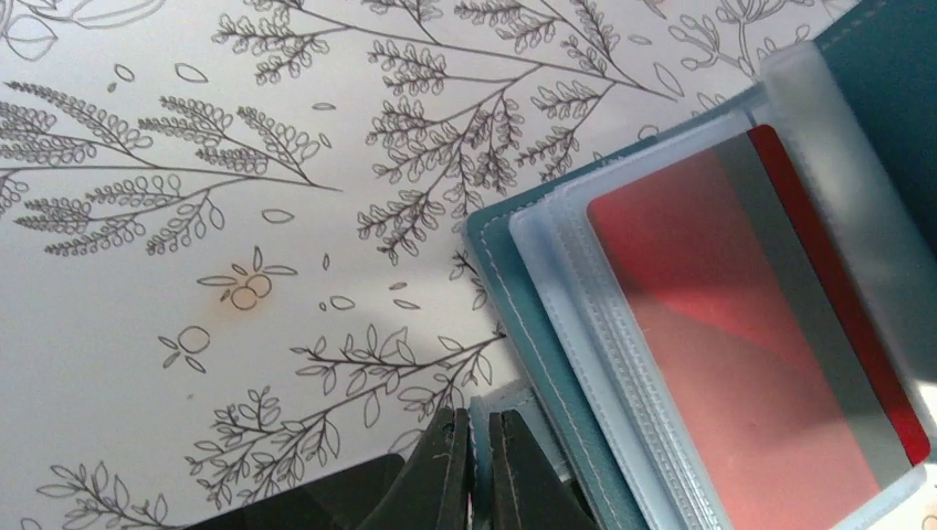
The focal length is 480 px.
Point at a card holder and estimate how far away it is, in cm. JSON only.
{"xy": [655, 286], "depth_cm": 9.9}
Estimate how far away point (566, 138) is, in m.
0.12
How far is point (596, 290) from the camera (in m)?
0.10
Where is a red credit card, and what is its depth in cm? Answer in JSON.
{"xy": [804, 430], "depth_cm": 10.6}
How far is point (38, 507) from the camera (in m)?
0.09
